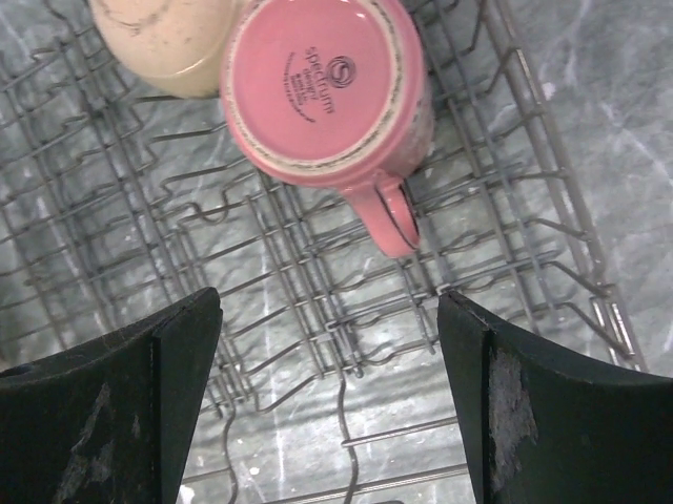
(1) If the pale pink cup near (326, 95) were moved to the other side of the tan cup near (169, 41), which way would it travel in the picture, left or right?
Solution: left
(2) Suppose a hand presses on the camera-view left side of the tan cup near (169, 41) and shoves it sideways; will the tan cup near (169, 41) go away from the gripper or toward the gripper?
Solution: toward the gripper
